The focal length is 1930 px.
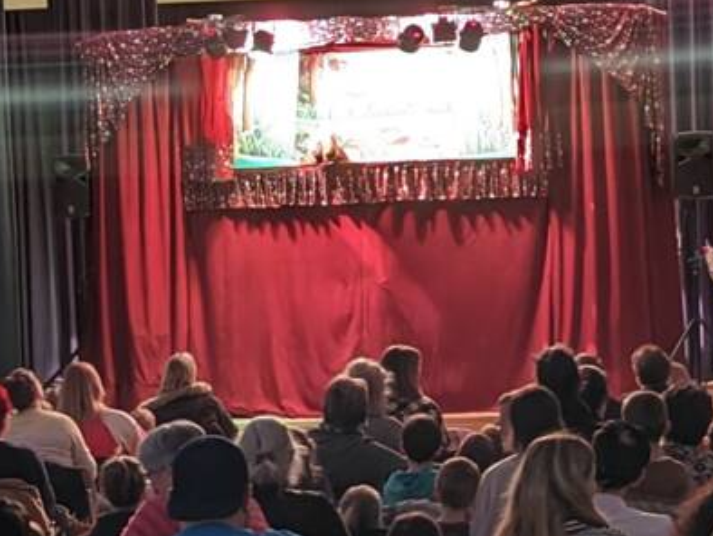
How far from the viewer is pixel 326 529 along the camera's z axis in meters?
5.27

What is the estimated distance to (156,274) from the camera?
13287mm

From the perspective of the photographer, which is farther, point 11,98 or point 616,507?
point 11,98

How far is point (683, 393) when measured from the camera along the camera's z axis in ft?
19.3

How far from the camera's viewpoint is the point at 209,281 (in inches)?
525

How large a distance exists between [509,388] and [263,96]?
2591 mm

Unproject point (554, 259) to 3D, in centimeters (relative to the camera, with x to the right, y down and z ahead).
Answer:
(133, -6, 1295)

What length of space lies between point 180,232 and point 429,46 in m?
2.16

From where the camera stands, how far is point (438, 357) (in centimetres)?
1320

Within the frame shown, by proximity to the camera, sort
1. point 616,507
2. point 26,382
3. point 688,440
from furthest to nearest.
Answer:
point 26,382
point 688,440
point 616,507

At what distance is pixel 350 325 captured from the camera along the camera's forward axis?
13253 mm

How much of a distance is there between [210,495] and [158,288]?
924 centimetres

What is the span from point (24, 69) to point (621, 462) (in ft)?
28.7

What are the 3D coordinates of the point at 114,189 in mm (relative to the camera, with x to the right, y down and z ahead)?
(-1662, -541, 13250)

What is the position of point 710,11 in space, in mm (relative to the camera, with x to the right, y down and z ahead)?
(2245, -1625, 12237)

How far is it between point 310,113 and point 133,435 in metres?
5.29

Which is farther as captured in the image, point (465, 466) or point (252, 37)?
point (252, 37)

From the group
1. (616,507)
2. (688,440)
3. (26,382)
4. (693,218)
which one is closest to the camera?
(616,507)

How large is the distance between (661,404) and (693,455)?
264 millimetres

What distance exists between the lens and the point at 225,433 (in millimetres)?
7094

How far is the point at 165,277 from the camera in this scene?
13.3 metres

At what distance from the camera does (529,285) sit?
13049 millimetres

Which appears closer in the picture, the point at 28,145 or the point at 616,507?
the point at 616,507
